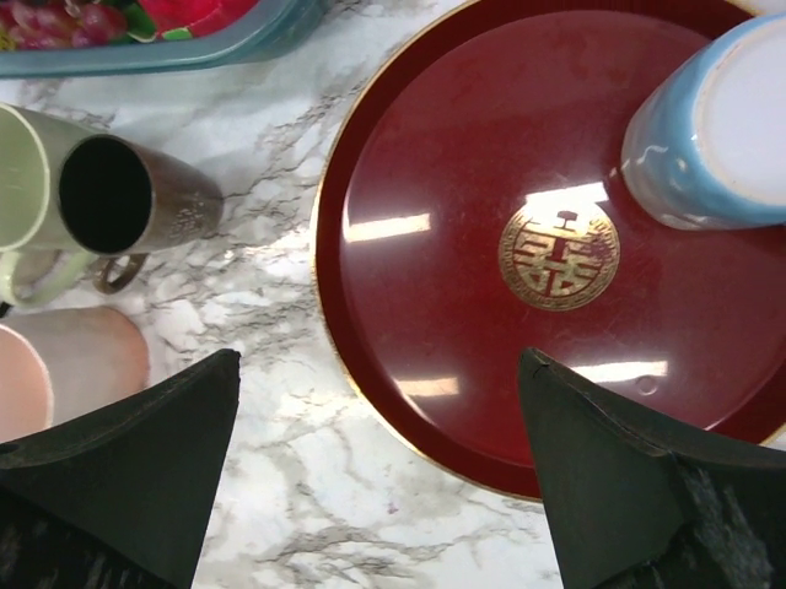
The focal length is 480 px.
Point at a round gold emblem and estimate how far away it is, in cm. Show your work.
Pixel: (558, 250)
Edges: (499, 254), (619, 254)
Size in the image = 619 - 499 = 120 px
True size ≈ 7.1 cm
Distance = focal length * true size / size in the image = 480 * 7.1 / 120 = 28.4 cm
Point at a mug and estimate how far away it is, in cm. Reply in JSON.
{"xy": [705, 140], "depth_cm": 19.0}
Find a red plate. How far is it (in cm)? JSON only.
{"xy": [484, 233], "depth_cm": 30.2}
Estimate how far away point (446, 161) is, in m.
0.302
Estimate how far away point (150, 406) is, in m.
0.098
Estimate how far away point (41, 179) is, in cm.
34.4
